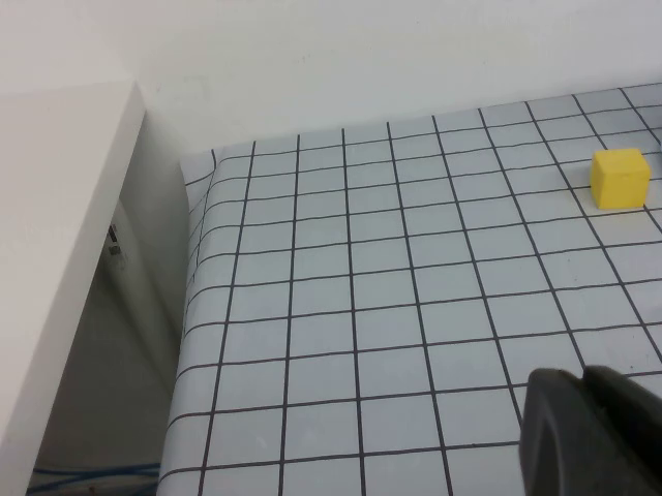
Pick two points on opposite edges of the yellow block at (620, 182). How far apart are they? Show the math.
Physical span ≈ 4.8 cm
Endpoints: (620, 150), (620, 208)
Span in the image = 208 - 150 = 58 px
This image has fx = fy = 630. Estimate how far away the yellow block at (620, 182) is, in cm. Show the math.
Distance from the camera = focal length * physical span / span in the image = 630 * 4.8 / 58 = 52.1 cm
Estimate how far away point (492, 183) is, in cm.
58.0
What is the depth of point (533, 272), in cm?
48.2
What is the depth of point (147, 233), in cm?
76.7
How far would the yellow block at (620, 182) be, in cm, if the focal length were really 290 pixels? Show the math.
Distance from the camera = focal length * physical span / span in the image = 290 * 4.8 / 58 = 24.0 cm
